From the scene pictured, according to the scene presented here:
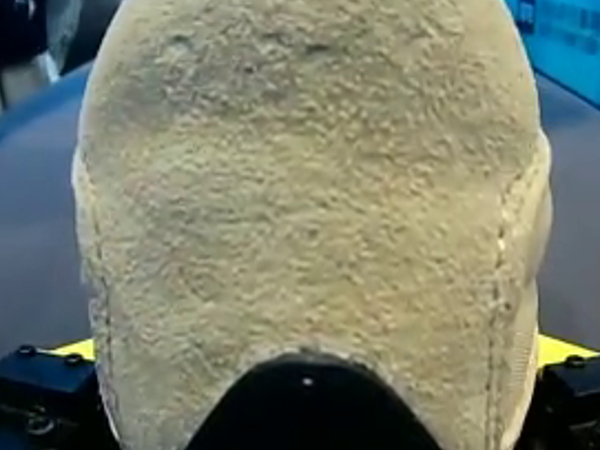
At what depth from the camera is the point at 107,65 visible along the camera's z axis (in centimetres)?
6.1

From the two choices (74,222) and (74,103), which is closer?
(74,222)

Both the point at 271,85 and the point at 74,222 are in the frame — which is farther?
the point at 74,222

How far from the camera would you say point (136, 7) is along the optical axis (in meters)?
0.058

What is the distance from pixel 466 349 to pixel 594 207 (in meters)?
0.221

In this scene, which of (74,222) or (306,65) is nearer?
(306,65)

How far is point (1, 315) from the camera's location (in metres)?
0.174

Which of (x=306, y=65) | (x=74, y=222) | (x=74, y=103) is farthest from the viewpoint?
(x=74, y=103)

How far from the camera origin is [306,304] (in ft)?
0.189

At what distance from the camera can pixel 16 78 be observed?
102.8cm

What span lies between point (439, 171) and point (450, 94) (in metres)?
0.010

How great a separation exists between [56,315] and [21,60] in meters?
1.154

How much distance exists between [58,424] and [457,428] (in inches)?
2.55

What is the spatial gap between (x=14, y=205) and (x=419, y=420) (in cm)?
28.7

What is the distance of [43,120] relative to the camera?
0.415m

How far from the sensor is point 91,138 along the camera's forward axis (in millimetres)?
64

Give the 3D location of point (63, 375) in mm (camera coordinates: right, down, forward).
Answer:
(-45, 30, 78)

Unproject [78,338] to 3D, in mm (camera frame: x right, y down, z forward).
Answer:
(-87, 47, 166)

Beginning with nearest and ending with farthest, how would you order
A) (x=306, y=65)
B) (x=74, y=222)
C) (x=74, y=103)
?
(x=306, y=65)
(x=74, y=222)
(x=74, y=103)

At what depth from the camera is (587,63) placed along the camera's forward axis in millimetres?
380

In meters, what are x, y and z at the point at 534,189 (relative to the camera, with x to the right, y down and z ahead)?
(0.034, -0.004, 0.062)

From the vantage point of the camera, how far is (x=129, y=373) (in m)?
0.065

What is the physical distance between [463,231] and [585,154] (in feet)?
0.971
